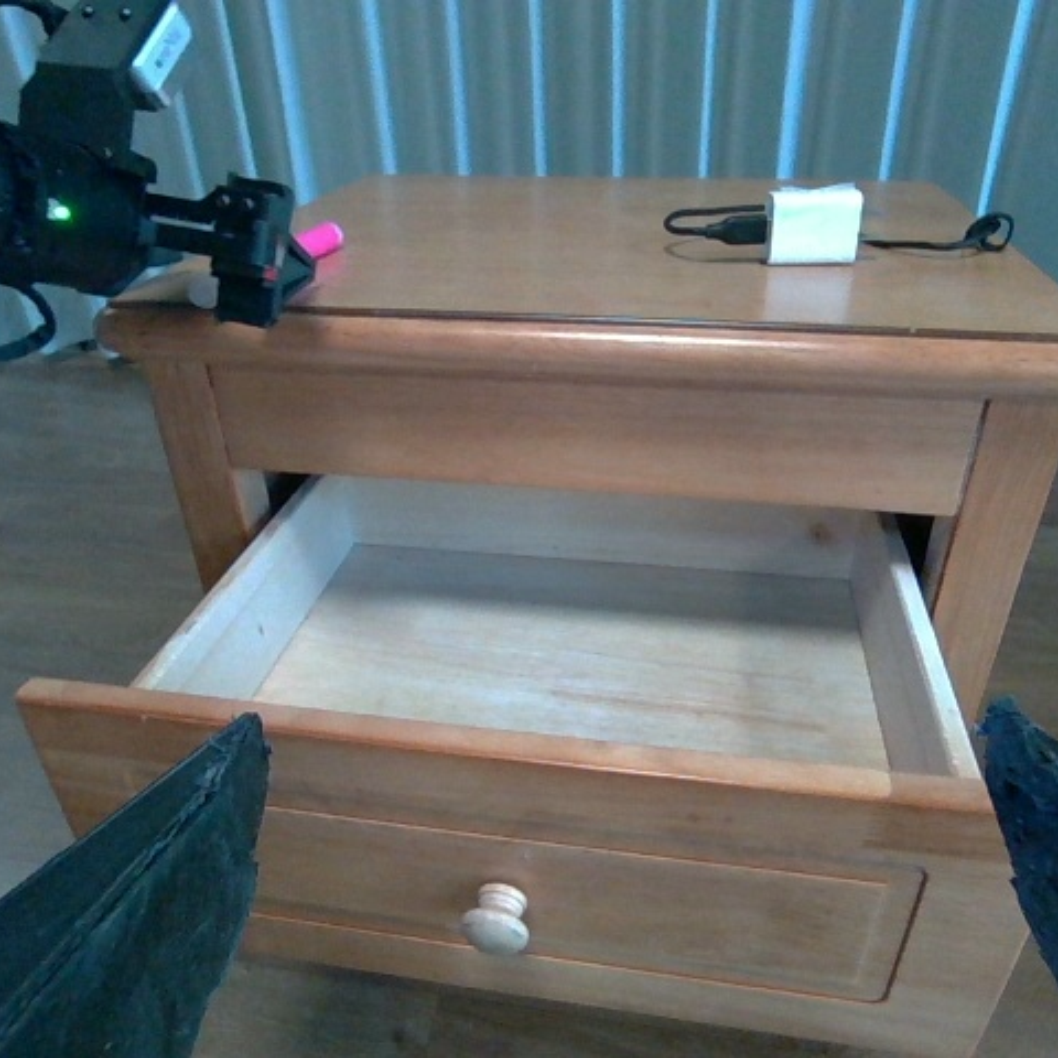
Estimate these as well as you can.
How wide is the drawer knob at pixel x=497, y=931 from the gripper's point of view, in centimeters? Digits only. 2.1
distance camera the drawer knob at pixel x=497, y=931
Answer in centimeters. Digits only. 31.4
